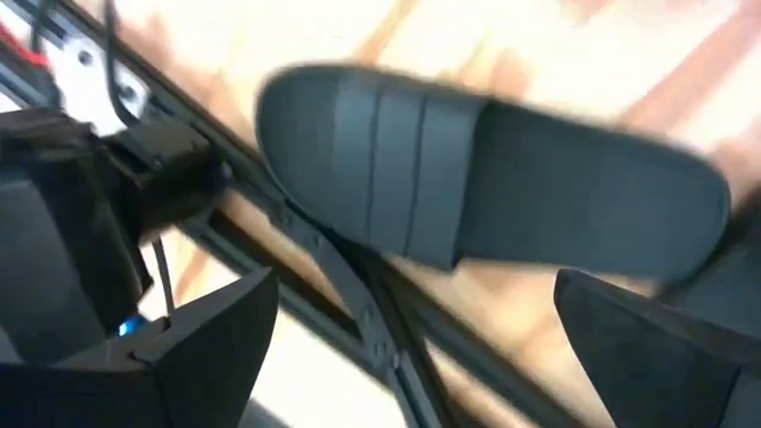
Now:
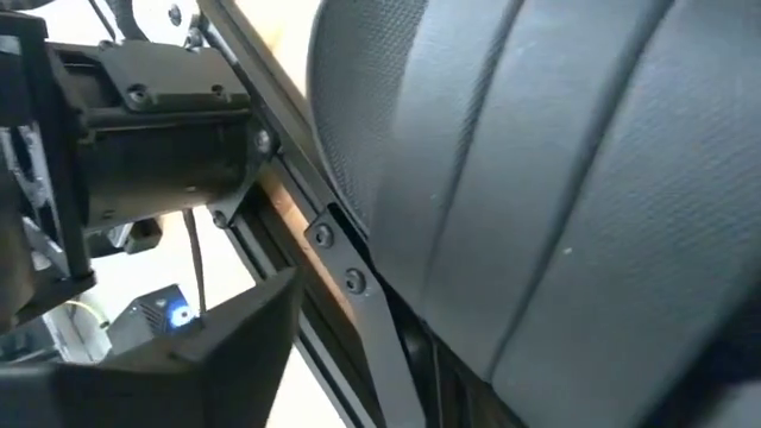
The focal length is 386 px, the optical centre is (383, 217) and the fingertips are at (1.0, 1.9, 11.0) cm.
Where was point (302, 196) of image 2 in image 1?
[264, 199]
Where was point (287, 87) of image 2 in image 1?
[228, 134]
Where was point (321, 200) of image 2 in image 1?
[277, 199]
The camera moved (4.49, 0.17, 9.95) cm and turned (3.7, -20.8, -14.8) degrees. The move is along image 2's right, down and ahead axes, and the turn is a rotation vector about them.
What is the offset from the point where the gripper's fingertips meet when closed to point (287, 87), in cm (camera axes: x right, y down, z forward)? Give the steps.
In image 1: (228, 134)
Lens distortion: small
With the camera's turn undone = (228, 134) rotated by (-3.7, 20.8, 14.8) degrees = (396, 147)
Shift in x = 396 - 287 = 109 px
Pixels from centre = 396 - 383 = 13 px
Depth = (focal length · move right - pixels from centre · move ahead) / shift = (386 · 4.49 - 13 · 9.95) / 109 = (1733.14 - 129.35) / 109 = 1603.79 / 109 = 14.7 cm
Right of the camera = (x - centre x) · depth / focal length = (287 - 383) · 14.7 / 386 = -3.7 cm
Down from the camera = (y - centre y) · depth / focal length = (87 - 217) · 14.7 / 386 = -5.0 cm
Offset = (right, down, depth) - fingertips = (-3.7, -5.0, 14.7) - (1.0, 1.9, 11.0) = (-4.7, -6.9, 3.7) cm
Is that point where the fingertips would close? no
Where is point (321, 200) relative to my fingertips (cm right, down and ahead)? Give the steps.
In image 1: (277, 199)
Lens distortion: small
With the camera's turn undone = (277, 199) rotated by (-3.7, 20.8, 14.8) degrees = (423, 216)
Shift in x = 423 - 321 = 102 px
Pixels from centre = 423 - 383 = 40 px
Depth = (focal length · move right - pixels from centre · move ahead) / shift = (386 · 4.49 - 40 · 9.95) / 102 = (1733.14 - 398) / 102 = 1335.14 / 102 = 13.1 cm
Right of the camera = (x - centre x) · depth / focal length = (321 - 383) · 13.1 / 386 = -2.1 cm
Down from the camera = (y - centre y) · depth / focal length = (200 - 217) · 13.1 / 386 = -0.6 cm
Offset = (right, down, depth) - fingertips = (-2.1, -0.6, 13.1) - (1.0, 1.9, 11.0) = (-3.1, -2.5, 2.1) cm
Is that point where the fingertips would close? no
